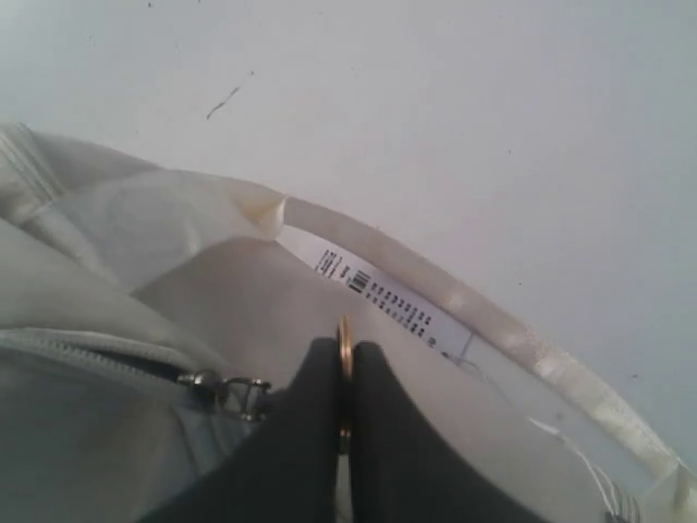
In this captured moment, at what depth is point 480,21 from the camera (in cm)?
32.7

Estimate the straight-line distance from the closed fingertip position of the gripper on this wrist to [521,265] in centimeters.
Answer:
19.7

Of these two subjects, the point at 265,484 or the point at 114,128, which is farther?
the point at 114,128

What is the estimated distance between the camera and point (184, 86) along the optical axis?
327mm

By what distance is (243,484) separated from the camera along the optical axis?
6.5 cm

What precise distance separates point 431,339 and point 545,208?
0.096 m

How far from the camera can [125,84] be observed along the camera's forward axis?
0.329m

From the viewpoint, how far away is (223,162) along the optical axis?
31.5 centimetres

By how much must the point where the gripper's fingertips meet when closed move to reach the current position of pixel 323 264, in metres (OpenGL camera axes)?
(-0.013, 0.018, -0.177)

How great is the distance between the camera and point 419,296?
0.955 feet

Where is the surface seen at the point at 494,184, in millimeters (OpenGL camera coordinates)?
(83, 31, -303)

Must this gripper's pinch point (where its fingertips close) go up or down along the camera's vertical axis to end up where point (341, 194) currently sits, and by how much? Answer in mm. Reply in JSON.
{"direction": "up", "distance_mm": 58}

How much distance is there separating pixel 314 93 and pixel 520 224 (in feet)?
0.467

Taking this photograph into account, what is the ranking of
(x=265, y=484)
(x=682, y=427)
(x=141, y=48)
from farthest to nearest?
(x=141, y=48) → (x=682, y=427) → (x=265, y=484)

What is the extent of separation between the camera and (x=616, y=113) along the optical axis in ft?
1.012

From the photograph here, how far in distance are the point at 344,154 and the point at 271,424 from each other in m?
0.244

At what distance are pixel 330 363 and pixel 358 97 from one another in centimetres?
24.3

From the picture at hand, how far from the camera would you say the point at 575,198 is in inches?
11.75

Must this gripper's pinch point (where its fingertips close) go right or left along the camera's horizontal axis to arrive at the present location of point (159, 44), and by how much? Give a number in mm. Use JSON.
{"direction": "left", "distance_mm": 115}

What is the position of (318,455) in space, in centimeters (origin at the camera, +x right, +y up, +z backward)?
(-0.4, -2.9, -7.3)

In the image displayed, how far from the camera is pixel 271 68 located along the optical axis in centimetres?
32.7

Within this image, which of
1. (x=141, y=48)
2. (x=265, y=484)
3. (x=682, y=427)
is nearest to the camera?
(x=265, y=484)

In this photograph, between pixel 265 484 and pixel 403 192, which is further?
pixel 403 192

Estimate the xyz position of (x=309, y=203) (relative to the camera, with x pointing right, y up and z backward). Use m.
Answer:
(-0.021, 0.021, -0.302)

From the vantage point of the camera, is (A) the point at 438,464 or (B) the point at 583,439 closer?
(A) the point at 438,464

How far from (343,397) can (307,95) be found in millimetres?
251

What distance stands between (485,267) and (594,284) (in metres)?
0.057
